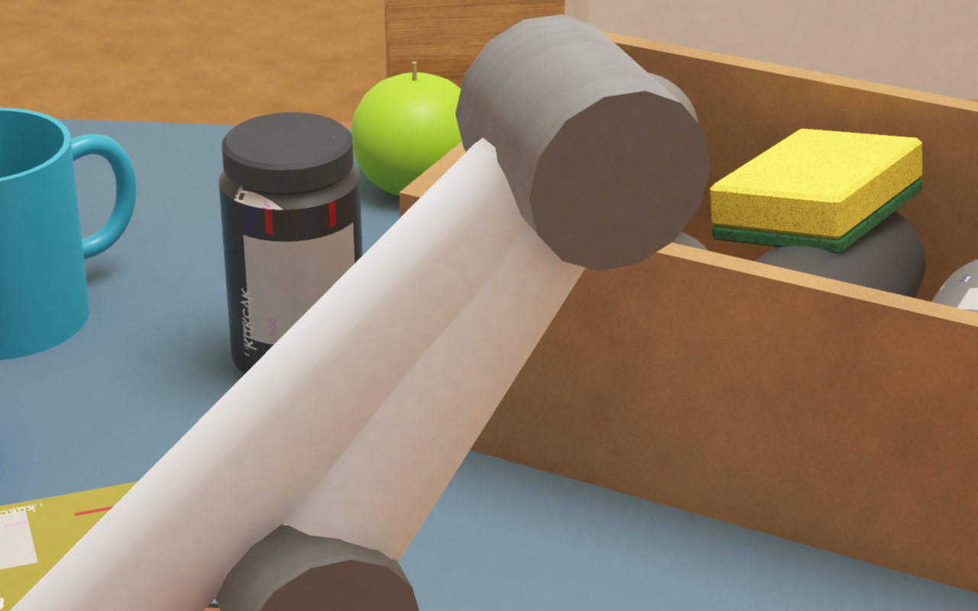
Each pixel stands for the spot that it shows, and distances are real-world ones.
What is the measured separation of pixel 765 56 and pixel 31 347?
1494 mm

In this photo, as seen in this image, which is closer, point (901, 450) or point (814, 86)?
point (901, 450)

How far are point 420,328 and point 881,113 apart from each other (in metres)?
0.447

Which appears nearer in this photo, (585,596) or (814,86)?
(585,596)

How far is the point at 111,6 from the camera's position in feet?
11.908

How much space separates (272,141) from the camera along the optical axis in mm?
949

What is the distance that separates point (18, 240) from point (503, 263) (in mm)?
448

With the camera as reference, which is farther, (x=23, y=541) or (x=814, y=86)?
(x=814, y=86)

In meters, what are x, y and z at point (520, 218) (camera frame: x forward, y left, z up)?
(0.593, -0.009, 0.024)

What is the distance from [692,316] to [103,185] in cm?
43.8

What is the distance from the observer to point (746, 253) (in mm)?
1058

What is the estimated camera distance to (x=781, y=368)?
0.848m

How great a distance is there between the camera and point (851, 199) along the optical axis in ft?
2.948

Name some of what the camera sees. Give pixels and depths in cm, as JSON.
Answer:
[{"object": "sponge", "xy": [817, 189], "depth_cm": 90.1}, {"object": "jar", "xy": [285, 223], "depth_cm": 93.9}]

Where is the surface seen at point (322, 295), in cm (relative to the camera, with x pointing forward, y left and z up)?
(96.1, 7.5, 0.5)

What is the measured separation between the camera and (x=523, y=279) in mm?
599

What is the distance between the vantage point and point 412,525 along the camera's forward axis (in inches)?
24.71

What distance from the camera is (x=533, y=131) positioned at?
0.578 meters
